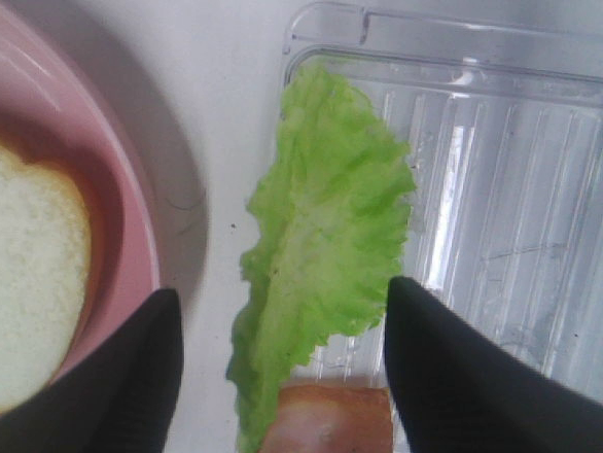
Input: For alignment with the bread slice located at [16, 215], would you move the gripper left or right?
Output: left
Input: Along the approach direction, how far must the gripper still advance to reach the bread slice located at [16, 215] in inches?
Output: 2.1
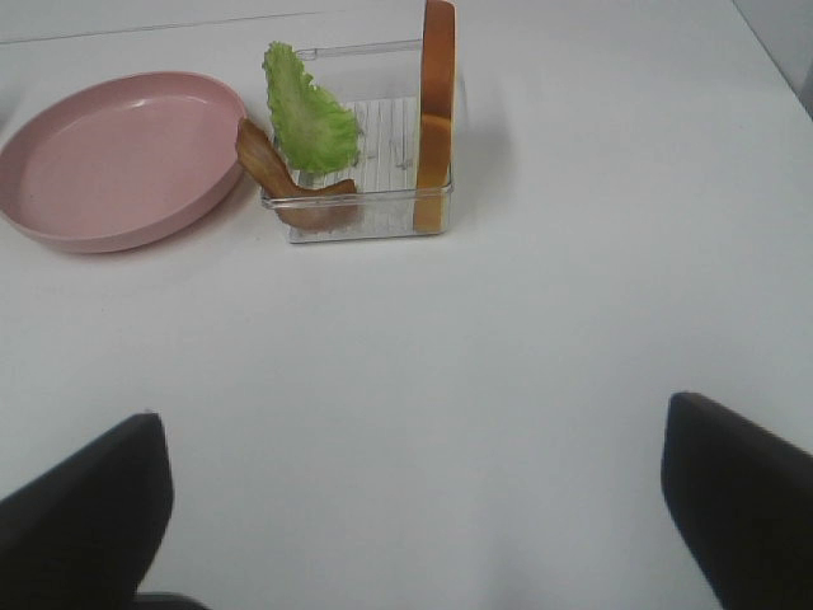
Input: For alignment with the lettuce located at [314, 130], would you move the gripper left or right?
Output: left
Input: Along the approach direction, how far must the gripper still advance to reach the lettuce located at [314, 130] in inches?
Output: 17.2
